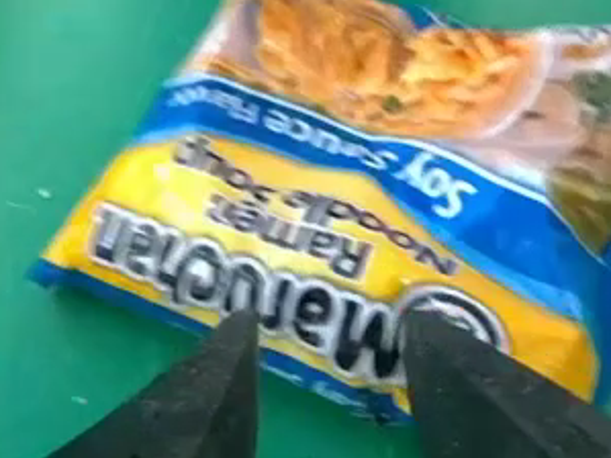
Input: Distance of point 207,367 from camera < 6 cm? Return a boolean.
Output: false
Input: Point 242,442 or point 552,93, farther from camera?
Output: point 552,93
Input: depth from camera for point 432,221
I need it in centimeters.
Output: approx. 13.4 cm
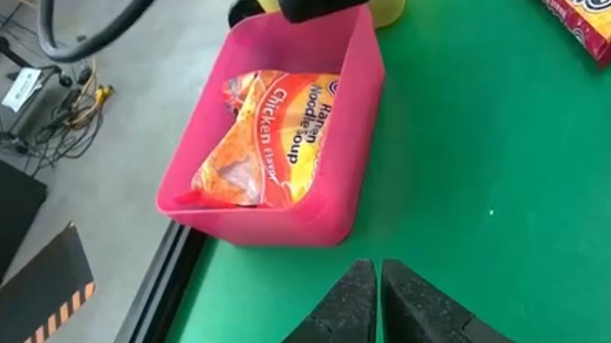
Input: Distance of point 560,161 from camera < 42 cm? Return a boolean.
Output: true
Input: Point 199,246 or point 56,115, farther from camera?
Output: point 56,115
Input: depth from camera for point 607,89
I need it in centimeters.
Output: approx. 26.3 cm
